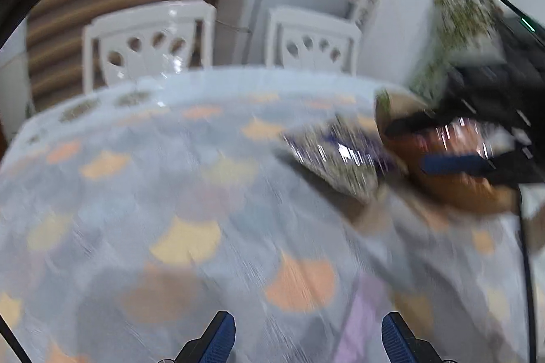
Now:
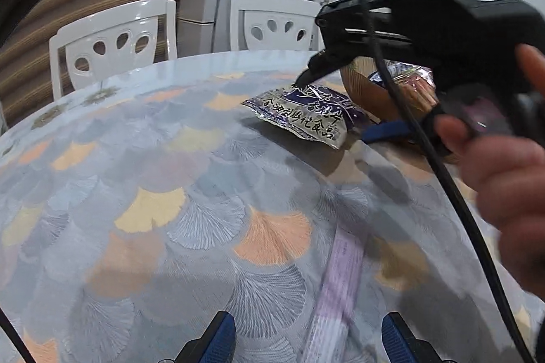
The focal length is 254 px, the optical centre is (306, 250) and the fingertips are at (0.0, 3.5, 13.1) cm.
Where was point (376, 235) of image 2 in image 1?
[394, 288]
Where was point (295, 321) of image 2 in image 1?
out of view
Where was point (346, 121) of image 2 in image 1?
[377, 172]
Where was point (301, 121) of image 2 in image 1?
[335, 166]
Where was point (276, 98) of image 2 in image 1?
[312, 136]
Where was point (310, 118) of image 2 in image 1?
[344, 164]
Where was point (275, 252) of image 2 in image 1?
[302, 299]
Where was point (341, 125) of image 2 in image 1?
[372, 176]
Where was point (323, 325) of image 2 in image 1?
out of view
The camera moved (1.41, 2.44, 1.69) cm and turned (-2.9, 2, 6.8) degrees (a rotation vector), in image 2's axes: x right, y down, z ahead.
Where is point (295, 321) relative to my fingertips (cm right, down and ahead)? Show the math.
Match in image 1: out of view, so can't triangulate
Estimated depth: about 13.7 cm
Right of the camera = (x - centre x) * depth / focal length = (295 - 306) * 13.7 / 254 = -0.6 cm
Down from the camera = (y - centre y) * depth / focal length = (321 - 250) * 13.7 / 254 = 3.8 cm
Offset = (right, down, depth) - fingertips = (-0.6, 3.8, 13.7) - (0.0, 3.5, 13.1) = (-0.6, 0.3, 0.6) cm
Is that point where the fingertips would close? maybe
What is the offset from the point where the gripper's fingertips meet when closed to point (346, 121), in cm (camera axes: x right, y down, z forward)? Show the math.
Match in image 1: (377, 172)
Lens distortion: too large to triangulate
Estimated depth: about 21.6 cm
Right of the camera: about 3.8 cm
Down from the camera: about -12.2 cm
Offset = (right, down, depth) - fingertips = (3.8, -12.2, 21.6) - (0.0, 3.5, 13.1) = (3.8, -15.7, 8.5) cm
Is that point where the fingertips would close? no
